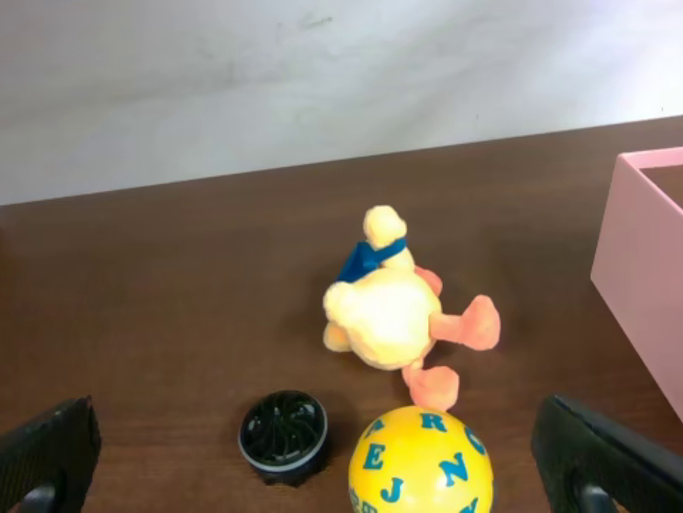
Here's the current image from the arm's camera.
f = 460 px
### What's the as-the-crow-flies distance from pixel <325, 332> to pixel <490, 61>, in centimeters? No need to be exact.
About 41 cm.

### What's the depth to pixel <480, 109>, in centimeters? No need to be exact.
58 cm, roughly.

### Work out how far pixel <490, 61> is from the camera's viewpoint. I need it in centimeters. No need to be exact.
Approximately 55 cm.

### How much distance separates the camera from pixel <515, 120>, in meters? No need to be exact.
Approximately 0.59 m.

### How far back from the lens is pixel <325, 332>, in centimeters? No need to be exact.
Close to 33 cm.

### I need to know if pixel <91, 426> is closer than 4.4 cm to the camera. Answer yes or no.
no

